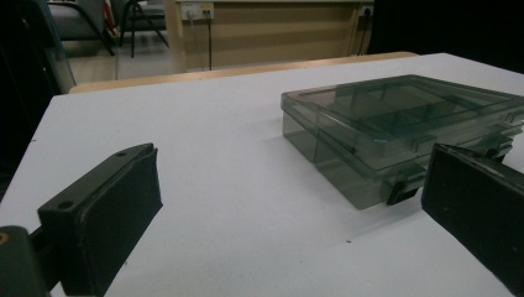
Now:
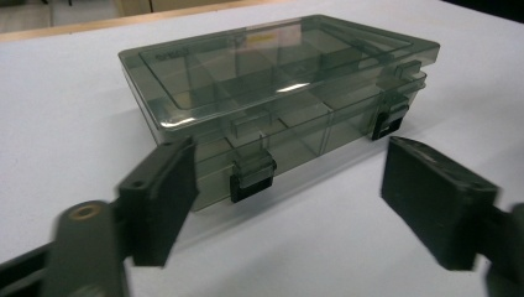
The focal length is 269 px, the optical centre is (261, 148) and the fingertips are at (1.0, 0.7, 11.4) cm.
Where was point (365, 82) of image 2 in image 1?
[473, 126]
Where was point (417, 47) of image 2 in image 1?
[517, 102]
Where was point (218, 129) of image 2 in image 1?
[404, 145]
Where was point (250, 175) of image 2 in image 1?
[413, 182]
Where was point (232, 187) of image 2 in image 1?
[396, 191]
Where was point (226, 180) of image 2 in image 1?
[384, 187]
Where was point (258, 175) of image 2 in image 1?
[416, 183]
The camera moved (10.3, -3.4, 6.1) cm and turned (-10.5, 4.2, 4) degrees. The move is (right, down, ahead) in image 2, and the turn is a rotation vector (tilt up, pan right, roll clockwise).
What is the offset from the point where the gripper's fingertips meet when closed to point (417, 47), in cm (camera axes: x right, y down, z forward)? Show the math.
In image 1: (517, 102)
Lens distortion: small
Without the rotation = (517, 102) rotated by (10.5, -4.2, -4) degrees = (489, 37)
Disparity in x = 489 − 417 = 72 px
Pixels from centre = 489 − 261 = 228 px
Depth = (focal length × move right − pixels from centre × move ahead) / disparity = (269 × 10.3 − 228 × 6.1) / 72 = (2770.7 − 1390.8) / 72 = 1379.9 / 72 = 19.2 cm
Right of the camera = (x − centre x) × depth / focal length = (417 − 261) × 19.2 / 269 = 11.1 cm
Down from the camera = (y − centre y) × depth / focal length = (47 − 148) × 19.2 / 269 = -7.2 cm
Offset = (right, down, depth) − fingertips = (11.1, -7.2, 19.2) − (1.0, 0.7, 11.4) = (10.1, -7.9, 7.8) cm
Between the fingers? no
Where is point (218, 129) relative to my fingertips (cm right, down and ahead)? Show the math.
In image 1: (404, 145)
Lens distortion: small
Without the rotation = (404, 145) rotated by (10.5, -4.2, -4) degrees = (380, 87)
Disparity in x = 380 − 218 = 162 px
Pixels from centre = 380 − 261 = 119 px
Depth = (focal length × move right − pixels from centre × move ahead) / disparity = (269 × 10.3 − 119 × 6.1) / 162 = (2770.7 − 725.9) / 162 = 2044.8 / 162 = 12.6 cm
Right of the camera = (x − centre x) × depth / focal length = (218 − 261) × 12.6 / 269 = -2.0 cm
Down from the camera = (y − centre y) × depth / focal length = (129 − 148) × 12.6 / 269 = -0.9 cm
Offset = (right, down, depth) − fingertips = (-2.0, -0.9, 12.6) − (1.0, 0.7, 11.4) = (-3.0, -1.6, 1.2) cm
Between the fingers? no
